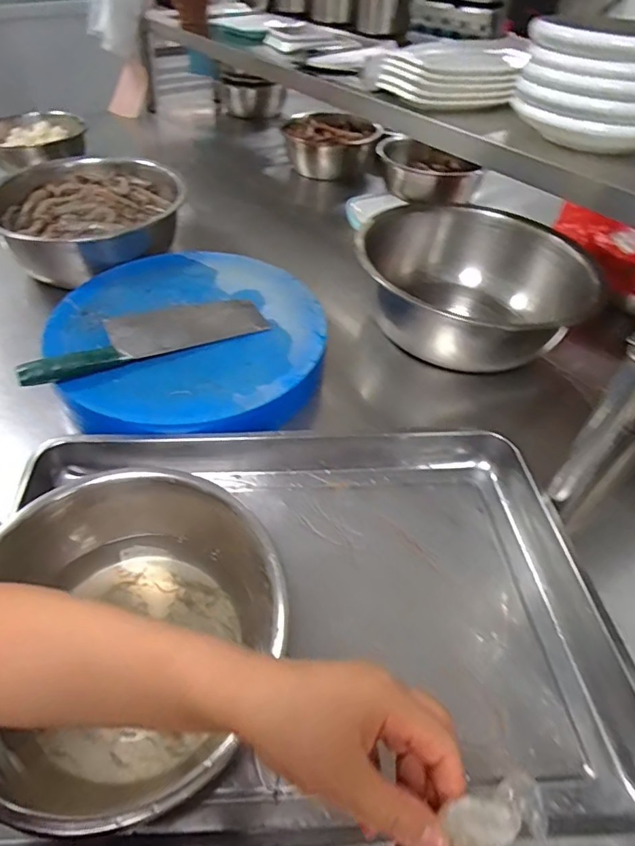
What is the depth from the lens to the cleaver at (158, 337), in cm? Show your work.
Edges: (15, 370), (257, 308)
Actual span across the view ≈ 36.1 cm
Apparent span = √((257 - 15)² + (370 - 308)²) = 250 px
Focal length ≈ 520 px
Distance = focal length × actual span / apparent span = 520 × 36.1 / 250 = 75.1 cm
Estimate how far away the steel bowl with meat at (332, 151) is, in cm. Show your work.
Edges: (281, 132), (384, 132)
Actual span across the view ≈ 29.0 cm
Apparent span = 384 - 281 = 103 px
Distance = focal length × actual span / apparent span = 520 × 29.0 / 103 = 146.4 cm
